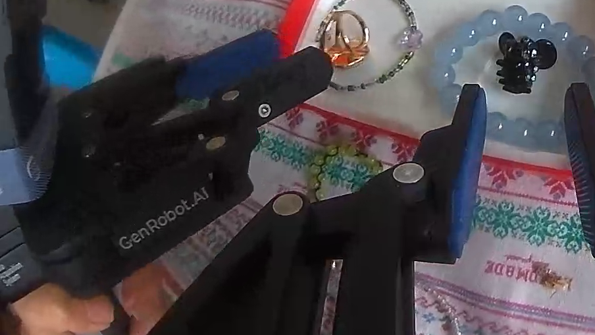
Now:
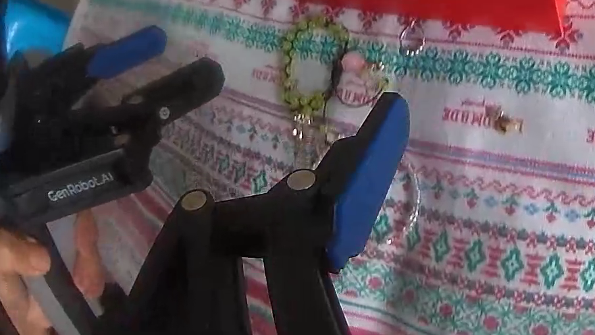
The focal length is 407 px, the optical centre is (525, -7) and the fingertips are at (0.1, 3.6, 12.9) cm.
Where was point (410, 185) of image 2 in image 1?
[450, 326]
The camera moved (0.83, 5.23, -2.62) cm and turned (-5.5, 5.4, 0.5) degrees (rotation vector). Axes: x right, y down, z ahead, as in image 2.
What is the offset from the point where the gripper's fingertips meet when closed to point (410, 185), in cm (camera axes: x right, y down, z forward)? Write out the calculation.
Match in image 1: (450, 326)
Lens distortion: too large to triangulate
Depth by eye ≈ 18.4 cm
Right of the camera ≈ -5.9 cm
Down from the camera ≈ 9.7 cm
Offset = (right, down, depth) - fingertips = (-5.9, 9.7, 18.4) - (0.1, 3.6, 12.9) = (-6.0, 6.1, 5.5) cm
Would closing now pinch that exact spot? no
